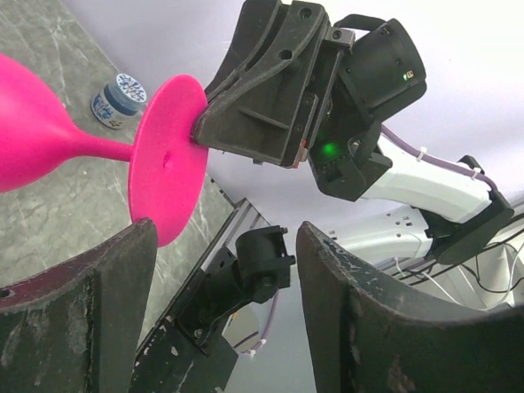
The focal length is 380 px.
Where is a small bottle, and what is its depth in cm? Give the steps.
Pixel: (120, 102)
Edge pixels: (100, 121), (139, 83)
Span in pixels = √((139 − 100)² + (121 − 83)²) = 54 px
Physical span ≈ 8.8 cm
Depth = focal length × physical span / span in pixels = 380 × 8.8 / 54 = 61.9 cm
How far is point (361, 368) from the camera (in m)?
0.072
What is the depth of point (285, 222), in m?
0.839
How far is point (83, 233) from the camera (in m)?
0.476
